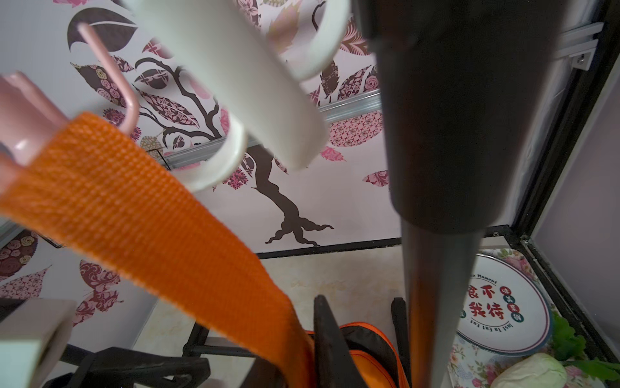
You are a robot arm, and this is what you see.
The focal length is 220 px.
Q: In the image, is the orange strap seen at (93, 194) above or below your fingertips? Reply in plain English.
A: In the image, the orange strap seen at (93, 194) is above the fingertips.
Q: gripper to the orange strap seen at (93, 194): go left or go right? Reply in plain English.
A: Relative to my fingers, the orange strap seen at (93, 194) is on my left.
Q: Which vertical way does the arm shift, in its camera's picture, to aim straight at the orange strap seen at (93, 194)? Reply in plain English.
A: Per the wrist feed, pointing the jaws at the orange strap seen at (93, 194) needs a move up.
